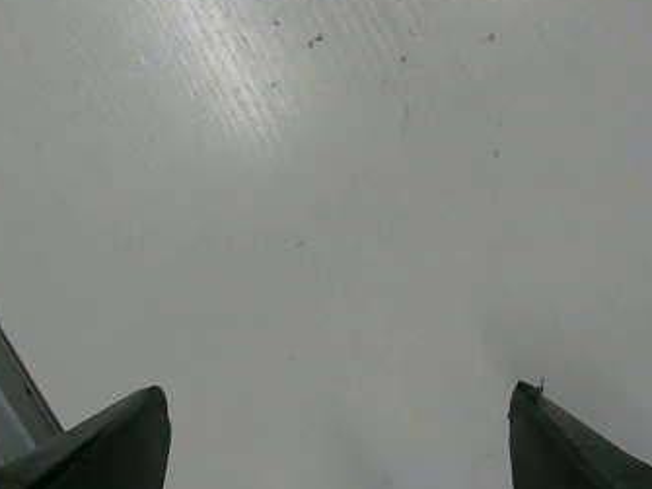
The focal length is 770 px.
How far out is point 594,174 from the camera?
26.7 cm

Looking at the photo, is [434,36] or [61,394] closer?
[434,36]

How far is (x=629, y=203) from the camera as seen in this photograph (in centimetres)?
26.5

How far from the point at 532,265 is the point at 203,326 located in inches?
5.20

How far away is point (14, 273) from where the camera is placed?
0.330 m

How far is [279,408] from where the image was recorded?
1.010 feet

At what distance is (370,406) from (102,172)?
142mm

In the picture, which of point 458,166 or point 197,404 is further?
point 197,404

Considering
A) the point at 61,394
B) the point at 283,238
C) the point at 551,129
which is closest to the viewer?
the point at 551,129

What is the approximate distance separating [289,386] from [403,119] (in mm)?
114

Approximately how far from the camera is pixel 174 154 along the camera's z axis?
1.000 feet

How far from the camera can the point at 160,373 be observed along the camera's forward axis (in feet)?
1.047

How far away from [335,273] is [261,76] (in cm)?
7.8

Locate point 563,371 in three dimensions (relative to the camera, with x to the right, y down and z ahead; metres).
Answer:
(0.088, 0.047, 0.278)

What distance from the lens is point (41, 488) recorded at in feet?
0.312

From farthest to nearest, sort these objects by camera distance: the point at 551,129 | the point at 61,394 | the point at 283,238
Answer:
the point at 61,394
the point at 283,238
the point at 551,129

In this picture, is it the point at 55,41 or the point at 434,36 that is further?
the point at 55,41

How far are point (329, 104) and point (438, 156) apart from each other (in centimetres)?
4.5

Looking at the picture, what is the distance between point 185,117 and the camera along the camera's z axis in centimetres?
30.2

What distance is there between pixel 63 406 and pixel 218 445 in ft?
0.238

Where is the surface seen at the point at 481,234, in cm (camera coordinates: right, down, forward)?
(5.7, -0.3, 28.0)

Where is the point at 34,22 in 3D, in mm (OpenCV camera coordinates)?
(-114, -87, 312)

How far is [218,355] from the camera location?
31.1 cm
